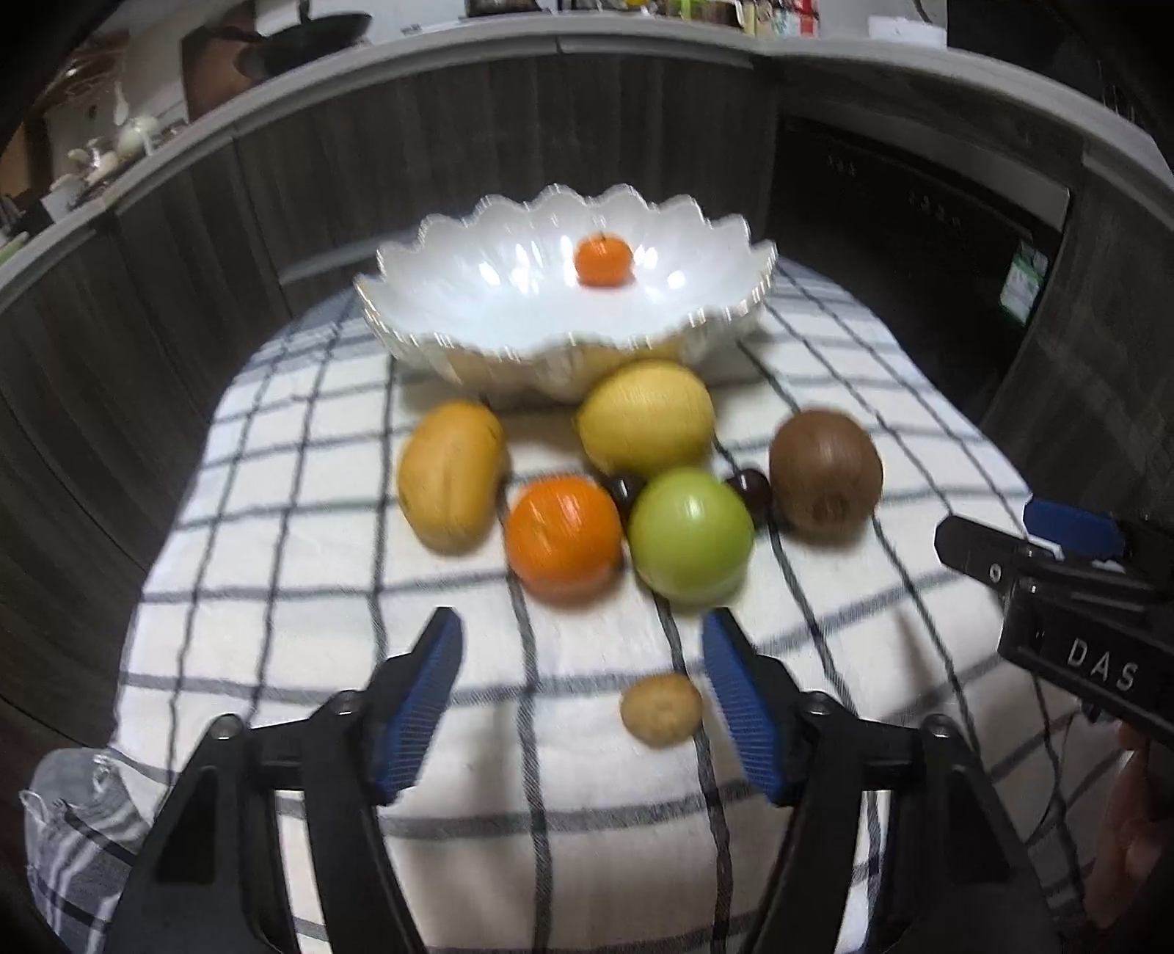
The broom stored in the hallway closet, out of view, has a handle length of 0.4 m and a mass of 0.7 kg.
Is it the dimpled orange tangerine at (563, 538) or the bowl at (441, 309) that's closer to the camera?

The nearer one is the dimpled orange tangerine.

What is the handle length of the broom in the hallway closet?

The broom's handle is 0.4 m long.

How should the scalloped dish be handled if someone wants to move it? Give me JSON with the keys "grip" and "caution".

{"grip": "support it from underneath on both sides and keep it level", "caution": "avoid knocking or squeezing the wavy rim, which could chip"}

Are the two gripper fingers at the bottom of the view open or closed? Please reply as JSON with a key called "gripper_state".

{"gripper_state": "open"}

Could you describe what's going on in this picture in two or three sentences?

A gripper with blue-padded fingers reaches over a table covered with a checked cloth, where several fruits and a small tan, roundish item are laid out. Behind them is a shiny white dish with a scalloped rim. Dark wood-look cabinets and a cluttered countertop surround the table.

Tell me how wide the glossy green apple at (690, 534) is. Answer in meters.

Roughly 0.049 m.

